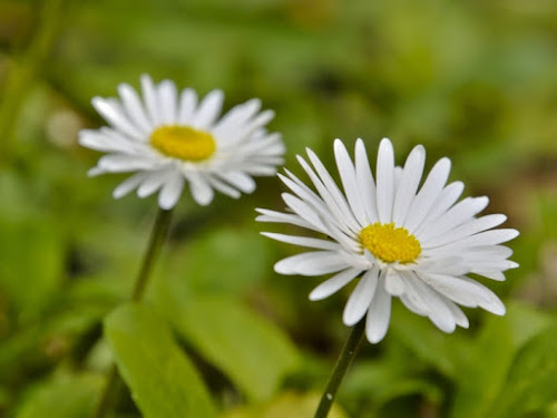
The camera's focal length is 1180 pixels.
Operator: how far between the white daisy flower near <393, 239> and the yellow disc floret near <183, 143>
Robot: 31 mm.
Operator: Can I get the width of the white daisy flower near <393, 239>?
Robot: 22 mm.
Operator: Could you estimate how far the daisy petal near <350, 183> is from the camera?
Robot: 108 mm.
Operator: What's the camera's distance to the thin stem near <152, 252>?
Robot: 120 mm.
